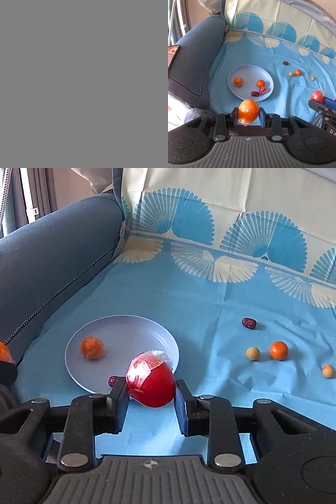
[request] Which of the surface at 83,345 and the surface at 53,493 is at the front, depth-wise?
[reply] The surface at 53,493 is closer.
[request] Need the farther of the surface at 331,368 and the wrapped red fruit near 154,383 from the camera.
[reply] The surface at 331,368 sits farther back.
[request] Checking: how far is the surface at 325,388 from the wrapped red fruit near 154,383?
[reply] Just about 43.3 centimeters.
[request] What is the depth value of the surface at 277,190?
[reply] 61.4 centimeters, roughly.
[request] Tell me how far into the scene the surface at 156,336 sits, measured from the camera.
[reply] 48.9 centimeters or so.
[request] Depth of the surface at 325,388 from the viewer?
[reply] Its depth is about 42.5 centimeters.
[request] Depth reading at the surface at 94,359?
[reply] It's 44.2 centimeters away.
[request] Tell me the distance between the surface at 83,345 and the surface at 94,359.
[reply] Approximately 3.2 centimeters.
